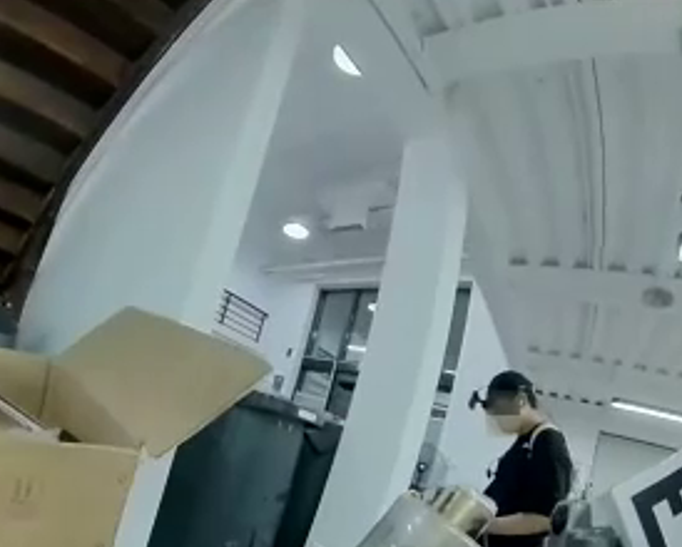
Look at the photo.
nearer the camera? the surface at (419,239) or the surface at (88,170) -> The surface at (419,239) sits closer.
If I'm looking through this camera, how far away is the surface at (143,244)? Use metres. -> Looks like 1.08 m.
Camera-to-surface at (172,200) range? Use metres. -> The surface at (172,200) sits about 1.09 m away.
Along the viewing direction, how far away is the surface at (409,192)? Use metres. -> Roughly 1.86 m.
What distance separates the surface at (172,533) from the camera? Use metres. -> Looks like 0.79 m.
